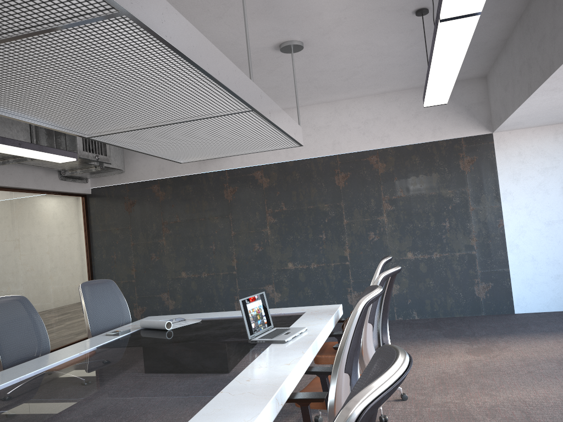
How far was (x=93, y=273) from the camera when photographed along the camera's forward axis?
330 inches

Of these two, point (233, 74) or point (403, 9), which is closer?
point (233, 74)

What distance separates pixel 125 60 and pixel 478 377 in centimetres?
383

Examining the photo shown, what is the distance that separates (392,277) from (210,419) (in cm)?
155

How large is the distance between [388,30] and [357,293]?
386cm

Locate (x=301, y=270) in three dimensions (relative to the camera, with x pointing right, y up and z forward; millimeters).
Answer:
(300, -918, 7500)

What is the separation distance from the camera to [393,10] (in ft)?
14.6

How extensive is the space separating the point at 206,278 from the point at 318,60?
13.1ft

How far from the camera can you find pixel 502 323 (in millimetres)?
6219

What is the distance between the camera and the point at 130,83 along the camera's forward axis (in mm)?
2640

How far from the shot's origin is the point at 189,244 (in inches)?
313

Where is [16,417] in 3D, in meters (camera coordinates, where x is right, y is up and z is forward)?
(-1.14, -0.89, 2.10)

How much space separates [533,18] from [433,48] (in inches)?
84.0

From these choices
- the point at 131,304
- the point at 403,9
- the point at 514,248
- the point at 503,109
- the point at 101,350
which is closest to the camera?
the point at 101,350

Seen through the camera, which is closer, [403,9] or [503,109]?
[403,9]

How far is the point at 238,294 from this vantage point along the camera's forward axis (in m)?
7.73

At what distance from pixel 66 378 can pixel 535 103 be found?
5098 millimetres

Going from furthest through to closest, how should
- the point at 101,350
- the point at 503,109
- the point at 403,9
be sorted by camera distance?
the point at 503,109 > the point at 403,9 > the point at 101,350

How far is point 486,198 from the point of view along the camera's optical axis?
6881 mm

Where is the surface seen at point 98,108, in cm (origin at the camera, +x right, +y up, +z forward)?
(-114, 64, 304)

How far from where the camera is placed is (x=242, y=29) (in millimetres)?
4534

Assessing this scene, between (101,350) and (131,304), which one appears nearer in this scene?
(101,350)

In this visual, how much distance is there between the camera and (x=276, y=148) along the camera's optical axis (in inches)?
198
